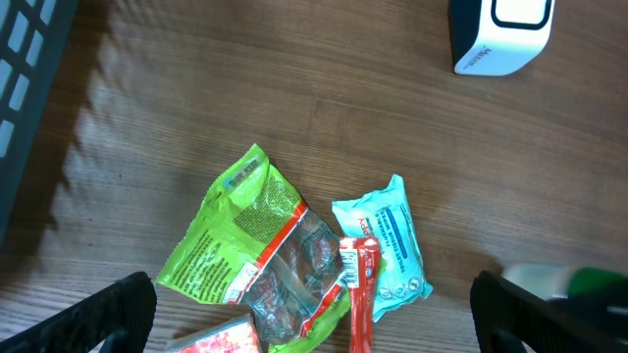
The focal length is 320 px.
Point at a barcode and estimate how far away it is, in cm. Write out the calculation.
Pixel: (347, 254)
Edge pixels: (348, 249), (350, 287)
Apparent size = sqrt((350 - 348)^2 + (287 - 249)^2) = 38 px
True size ≈ 3.4 cm
Distance from the camera = focal length * true size / apparent size = 320 * 3.4 / 38 = 28.6 cm
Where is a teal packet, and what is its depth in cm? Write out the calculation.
Pixel: (374, 216)
Edge pixels: (367, 193), (407, 302)
Apparent size = sqrt((407 - 367)^2 + (302 - 193)^2) = 116 px
True size ≈ 11.1 cm
Distance from the camera = focal length * true size / apparent size = 320 * 11.1 / 116 = 30.6 cm
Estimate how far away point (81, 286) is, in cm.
27.1
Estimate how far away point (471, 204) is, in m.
0.360
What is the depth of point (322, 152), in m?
0.332
